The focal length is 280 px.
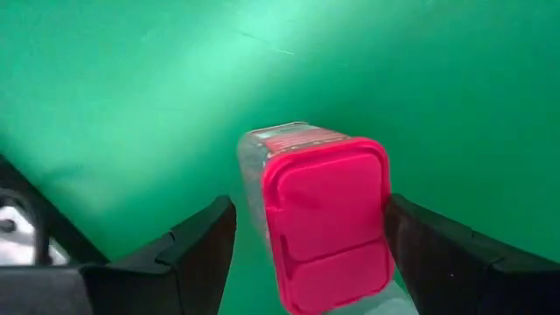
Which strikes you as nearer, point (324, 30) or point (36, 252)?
point (324, 30)

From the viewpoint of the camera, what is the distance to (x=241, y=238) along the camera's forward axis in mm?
197

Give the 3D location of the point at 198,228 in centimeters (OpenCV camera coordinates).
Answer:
(-2.2, 1.8, 7.5)

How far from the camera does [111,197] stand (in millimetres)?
191

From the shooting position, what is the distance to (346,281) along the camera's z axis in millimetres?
106

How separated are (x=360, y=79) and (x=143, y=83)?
12.8 centimetres

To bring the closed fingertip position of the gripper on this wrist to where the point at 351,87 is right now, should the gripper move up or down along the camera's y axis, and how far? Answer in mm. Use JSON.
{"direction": "up", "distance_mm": 61}

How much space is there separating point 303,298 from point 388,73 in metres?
0.127

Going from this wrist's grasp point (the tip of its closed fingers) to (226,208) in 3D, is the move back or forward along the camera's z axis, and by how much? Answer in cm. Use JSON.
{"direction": "back", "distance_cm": 2.0}

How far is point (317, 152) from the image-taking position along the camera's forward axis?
0.097 metres

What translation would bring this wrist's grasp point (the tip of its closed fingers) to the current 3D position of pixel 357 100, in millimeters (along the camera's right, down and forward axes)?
(34, -54, 57)

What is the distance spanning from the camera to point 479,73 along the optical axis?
6.28 inches

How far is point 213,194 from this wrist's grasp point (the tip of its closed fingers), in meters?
0.097

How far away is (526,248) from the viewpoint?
193 millimetres

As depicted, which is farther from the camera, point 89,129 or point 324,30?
point 89,129

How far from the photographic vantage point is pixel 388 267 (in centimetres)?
10.9

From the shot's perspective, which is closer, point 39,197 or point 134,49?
point 134,49

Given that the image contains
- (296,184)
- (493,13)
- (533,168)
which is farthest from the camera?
(533,168)

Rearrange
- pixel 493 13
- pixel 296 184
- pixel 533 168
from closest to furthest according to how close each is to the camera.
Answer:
pixel 296 184 < pixel 493 13 < pixel 533 168

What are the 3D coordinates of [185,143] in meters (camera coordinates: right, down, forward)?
(-0.061, -0.010, 0.179)

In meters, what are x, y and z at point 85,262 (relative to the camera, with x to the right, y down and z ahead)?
(-0.134, 0.069, 0.190)

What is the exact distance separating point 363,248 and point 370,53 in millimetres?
109

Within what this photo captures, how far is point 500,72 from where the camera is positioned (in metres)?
0.159

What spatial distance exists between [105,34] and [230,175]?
0.357 ft

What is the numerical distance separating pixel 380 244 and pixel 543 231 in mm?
161

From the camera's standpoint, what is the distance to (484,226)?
0.188m

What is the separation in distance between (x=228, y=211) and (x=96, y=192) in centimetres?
14.8
